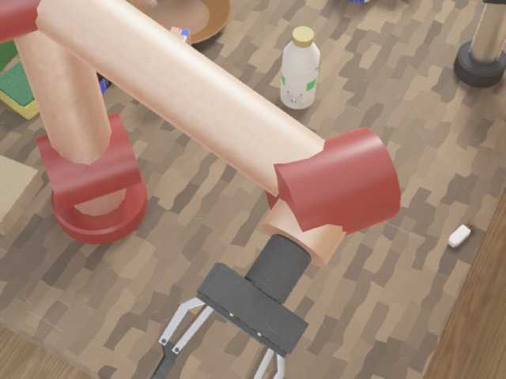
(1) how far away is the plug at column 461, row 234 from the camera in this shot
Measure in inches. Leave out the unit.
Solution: 40.7
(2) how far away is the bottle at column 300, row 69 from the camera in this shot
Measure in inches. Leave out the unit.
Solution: 43.1
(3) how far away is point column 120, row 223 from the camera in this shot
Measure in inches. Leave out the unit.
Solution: 39.9
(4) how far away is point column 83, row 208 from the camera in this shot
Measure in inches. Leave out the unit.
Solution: 39.6
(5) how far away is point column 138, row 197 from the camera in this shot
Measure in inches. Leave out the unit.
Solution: 40.7
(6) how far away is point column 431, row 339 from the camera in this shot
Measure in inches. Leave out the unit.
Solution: 37.9
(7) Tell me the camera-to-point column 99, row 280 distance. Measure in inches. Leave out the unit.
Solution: 39.5
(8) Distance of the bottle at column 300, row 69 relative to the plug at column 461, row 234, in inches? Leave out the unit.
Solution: 12.9
